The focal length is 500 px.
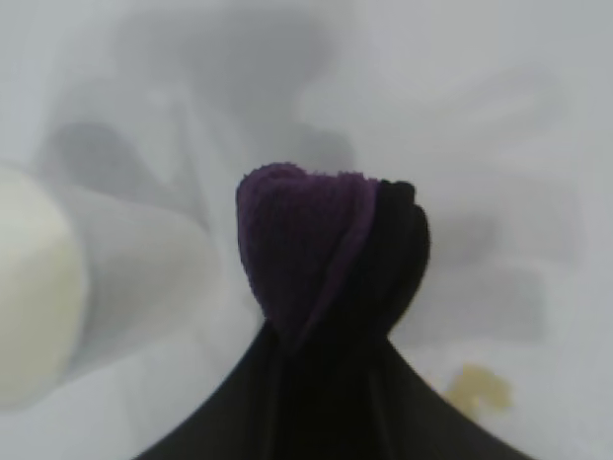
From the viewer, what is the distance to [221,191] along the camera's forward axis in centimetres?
20.8

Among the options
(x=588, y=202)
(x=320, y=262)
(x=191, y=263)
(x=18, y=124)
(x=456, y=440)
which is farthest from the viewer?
(x=18, y=124)

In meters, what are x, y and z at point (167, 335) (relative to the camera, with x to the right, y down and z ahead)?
(-0.057, 0.043, 0.210)

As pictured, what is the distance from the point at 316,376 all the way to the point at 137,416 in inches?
5.43

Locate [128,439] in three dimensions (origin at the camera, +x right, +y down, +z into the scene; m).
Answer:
(-0.073, 0.086, 0.211)

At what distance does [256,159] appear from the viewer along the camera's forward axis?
0.204 metres

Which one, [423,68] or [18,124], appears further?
[18,124]

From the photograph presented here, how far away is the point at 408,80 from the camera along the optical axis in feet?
0.612

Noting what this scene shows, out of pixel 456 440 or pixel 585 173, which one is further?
pixel 585 173

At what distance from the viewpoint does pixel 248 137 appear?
206 millimetres

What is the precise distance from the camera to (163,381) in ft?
0.684

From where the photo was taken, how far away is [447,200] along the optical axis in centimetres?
17.9

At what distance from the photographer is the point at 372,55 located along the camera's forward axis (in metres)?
0.192

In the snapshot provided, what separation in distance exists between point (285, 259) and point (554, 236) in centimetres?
10.5

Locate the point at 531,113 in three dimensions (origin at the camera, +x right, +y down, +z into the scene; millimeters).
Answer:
(76, -40, 172)

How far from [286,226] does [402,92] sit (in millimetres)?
104

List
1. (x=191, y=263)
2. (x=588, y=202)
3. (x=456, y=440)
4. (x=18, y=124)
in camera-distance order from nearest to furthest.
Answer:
1. (x=456, y=440)
2. (x=588, y=202)
3. (x=191, y=263)
4. (x=18, y=124)

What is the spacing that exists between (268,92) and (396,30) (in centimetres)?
5.5

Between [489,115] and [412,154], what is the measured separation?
2.9 cm

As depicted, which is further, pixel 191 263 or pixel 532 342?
pixel 191 263

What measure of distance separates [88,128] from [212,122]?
63mm

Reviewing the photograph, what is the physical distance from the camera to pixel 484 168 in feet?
0.576

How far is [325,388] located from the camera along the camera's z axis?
102 millimetres
